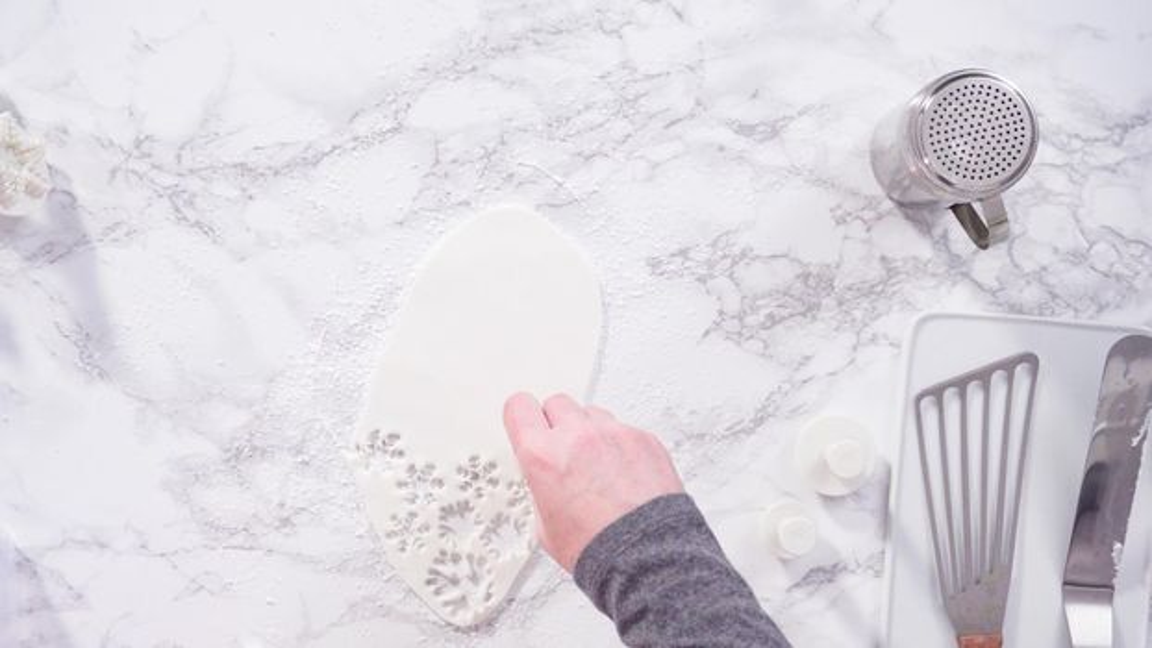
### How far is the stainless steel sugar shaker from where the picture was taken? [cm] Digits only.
96.6

